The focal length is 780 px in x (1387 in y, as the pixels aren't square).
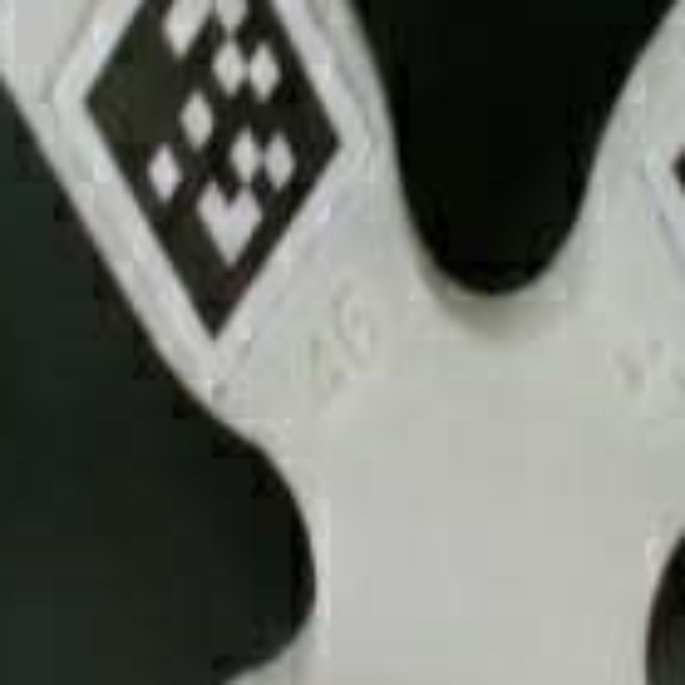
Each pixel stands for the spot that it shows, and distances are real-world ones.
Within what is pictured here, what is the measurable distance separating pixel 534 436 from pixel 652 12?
0.173ft

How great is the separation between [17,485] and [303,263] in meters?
0.073

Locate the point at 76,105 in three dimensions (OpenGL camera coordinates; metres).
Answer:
(-0.027, 0.014, -0.084)

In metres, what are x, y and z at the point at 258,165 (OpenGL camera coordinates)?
(-0.009, 0.011, -0.084)

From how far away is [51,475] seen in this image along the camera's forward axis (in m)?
0.135

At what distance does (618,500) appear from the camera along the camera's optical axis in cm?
8.8

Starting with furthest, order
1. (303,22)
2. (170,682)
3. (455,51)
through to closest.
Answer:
(170,682), (455,51), (303,22)

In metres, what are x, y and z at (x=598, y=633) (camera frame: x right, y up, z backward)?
(0.031, -0.020, -0.091)

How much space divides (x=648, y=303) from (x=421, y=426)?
0.088ft

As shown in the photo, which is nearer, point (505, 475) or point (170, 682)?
point (505, 475)

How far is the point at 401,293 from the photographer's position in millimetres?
86

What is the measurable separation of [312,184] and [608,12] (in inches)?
2.31

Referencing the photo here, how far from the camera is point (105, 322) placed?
0.428ft

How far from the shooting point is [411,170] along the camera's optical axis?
0.405 ft

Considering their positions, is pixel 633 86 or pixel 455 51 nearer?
pixel 633 86

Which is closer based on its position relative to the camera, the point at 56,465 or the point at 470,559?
the point at 470,559

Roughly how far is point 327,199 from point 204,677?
7.2 centimetres

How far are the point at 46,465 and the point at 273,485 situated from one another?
0.037 meters

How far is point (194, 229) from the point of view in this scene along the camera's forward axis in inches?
3.37

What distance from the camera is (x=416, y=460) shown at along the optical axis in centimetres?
8.8

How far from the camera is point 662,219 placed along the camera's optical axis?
3.32 inches

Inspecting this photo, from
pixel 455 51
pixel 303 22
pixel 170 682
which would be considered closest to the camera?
pixel 303 22

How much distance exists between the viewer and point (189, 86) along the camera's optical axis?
3.27 inches
